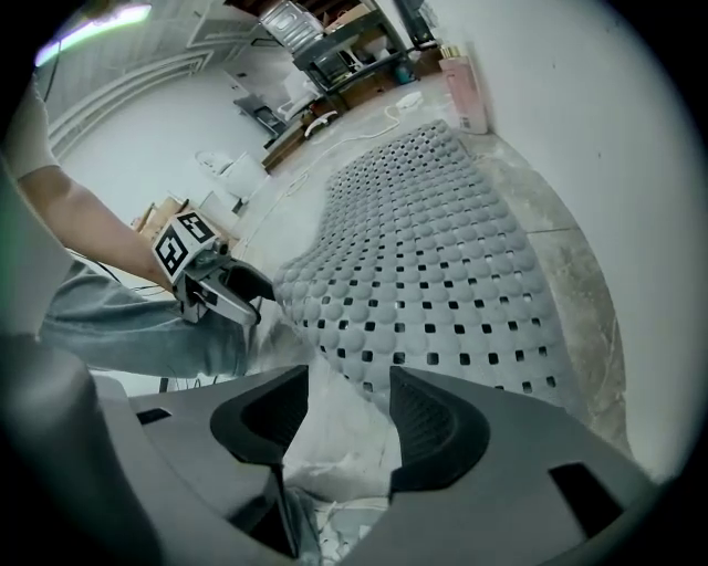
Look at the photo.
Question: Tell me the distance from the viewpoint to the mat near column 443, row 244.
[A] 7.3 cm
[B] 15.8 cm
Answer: B

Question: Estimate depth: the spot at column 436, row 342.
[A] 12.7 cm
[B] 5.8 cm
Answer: A

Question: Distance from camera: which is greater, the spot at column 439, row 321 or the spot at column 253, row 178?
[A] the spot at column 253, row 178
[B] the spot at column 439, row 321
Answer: A

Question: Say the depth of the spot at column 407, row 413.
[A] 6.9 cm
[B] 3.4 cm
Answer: A

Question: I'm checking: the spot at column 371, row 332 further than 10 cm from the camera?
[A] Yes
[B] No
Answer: A

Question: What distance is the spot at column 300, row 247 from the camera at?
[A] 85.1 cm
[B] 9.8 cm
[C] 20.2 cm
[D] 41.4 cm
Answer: D

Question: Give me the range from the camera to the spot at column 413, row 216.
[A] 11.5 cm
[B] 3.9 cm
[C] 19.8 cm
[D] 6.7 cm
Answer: C

